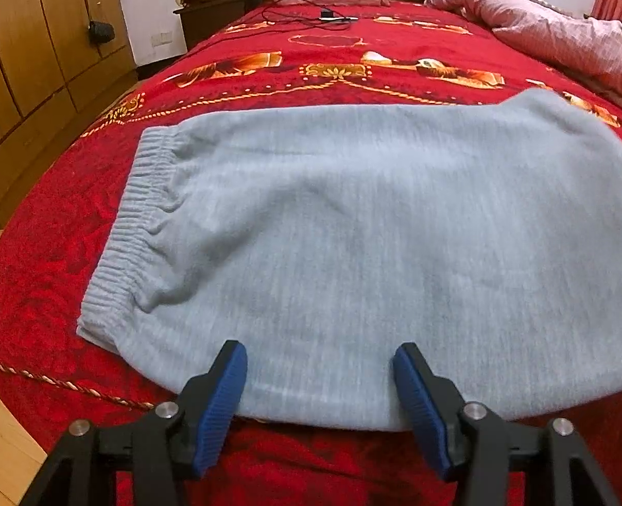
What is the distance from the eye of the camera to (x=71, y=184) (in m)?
0.223

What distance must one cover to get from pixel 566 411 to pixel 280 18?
3.633ft

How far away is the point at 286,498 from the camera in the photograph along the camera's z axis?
8.9cm

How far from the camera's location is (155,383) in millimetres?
109

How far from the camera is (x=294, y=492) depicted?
90 mm

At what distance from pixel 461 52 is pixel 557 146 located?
1.444 ft

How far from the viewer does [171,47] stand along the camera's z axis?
181.9cm

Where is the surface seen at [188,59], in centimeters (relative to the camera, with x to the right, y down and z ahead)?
(-24.1, -38.2, 50.3)

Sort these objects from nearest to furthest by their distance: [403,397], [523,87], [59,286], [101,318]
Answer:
[403,397] → [101,318] → [59,286] → [523,87]

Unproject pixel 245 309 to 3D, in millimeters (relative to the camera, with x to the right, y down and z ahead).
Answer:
(-26, 23, 124)

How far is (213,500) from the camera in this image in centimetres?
8.8

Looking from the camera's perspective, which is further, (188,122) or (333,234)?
(188,122)

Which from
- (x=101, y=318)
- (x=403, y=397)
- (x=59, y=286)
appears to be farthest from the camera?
(x=59, y=286)

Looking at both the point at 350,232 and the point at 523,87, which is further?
the point at 523,87

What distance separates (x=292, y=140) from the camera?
0.172 m

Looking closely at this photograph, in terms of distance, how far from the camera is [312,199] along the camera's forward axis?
0.472 feet

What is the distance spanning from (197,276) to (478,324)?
4.62 inches

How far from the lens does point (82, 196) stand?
20.4 cm

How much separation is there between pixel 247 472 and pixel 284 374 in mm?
42

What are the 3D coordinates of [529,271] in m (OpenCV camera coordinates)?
(0.095, 0.007, 0.113)

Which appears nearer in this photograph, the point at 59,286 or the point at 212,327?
the point at 212,327

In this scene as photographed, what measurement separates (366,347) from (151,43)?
2624 millimetres
